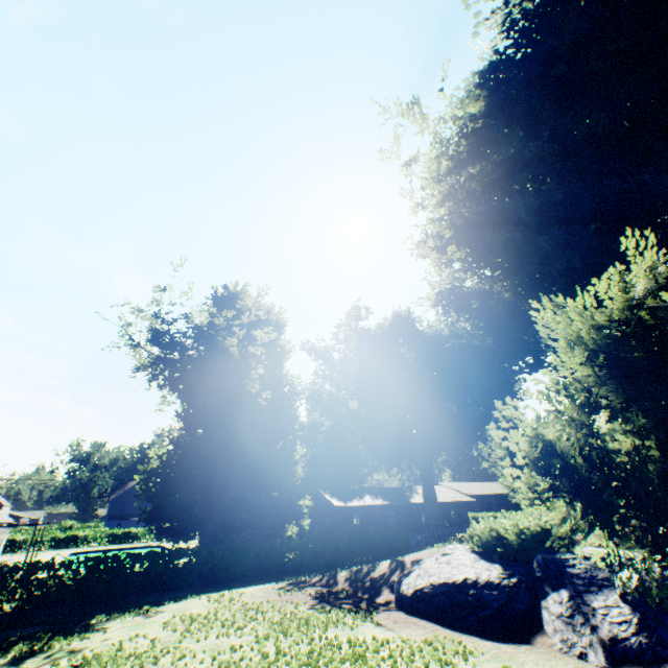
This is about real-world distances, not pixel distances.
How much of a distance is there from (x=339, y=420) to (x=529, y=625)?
36158mm

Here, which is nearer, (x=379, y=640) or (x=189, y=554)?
(x=379, y=640)

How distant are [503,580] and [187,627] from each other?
772cm

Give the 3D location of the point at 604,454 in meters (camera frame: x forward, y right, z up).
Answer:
(3.57, 2.89, -1.29)

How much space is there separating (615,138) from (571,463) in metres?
22.3

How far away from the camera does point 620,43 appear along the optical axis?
13.3 m

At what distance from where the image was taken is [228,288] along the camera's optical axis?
34094 mm

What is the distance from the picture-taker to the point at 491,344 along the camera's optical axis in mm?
28703

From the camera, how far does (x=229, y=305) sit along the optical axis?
31.7 m

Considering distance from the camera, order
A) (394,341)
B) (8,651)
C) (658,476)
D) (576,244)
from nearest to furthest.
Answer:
(658,476), (8,651), (576,244), (394,341)

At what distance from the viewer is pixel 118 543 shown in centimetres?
4794

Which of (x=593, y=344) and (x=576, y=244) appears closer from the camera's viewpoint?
(x=593, y=344)

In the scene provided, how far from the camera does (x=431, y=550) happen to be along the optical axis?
12250mm

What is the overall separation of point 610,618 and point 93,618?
12641 millimetres

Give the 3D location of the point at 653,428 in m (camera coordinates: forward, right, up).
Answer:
(3.39, 3.25, -0.96)

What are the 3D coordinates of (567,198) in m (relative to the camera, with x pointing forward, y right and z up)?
(20.31, 14.19, 8.22)

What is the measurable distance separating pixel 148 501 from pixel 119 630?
20211 mm

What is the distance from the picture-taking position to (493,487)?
64062 mm

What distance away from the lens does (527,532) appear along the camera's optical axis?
8281 millimetres

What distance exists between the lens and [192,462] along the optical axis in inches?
992

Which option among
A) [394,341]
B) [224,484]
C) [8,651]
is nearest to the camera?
[8,651]

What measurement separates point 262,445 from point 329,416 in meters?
17.3

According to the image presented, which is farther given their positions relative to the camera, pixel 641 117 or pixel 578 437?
pixel 641 117
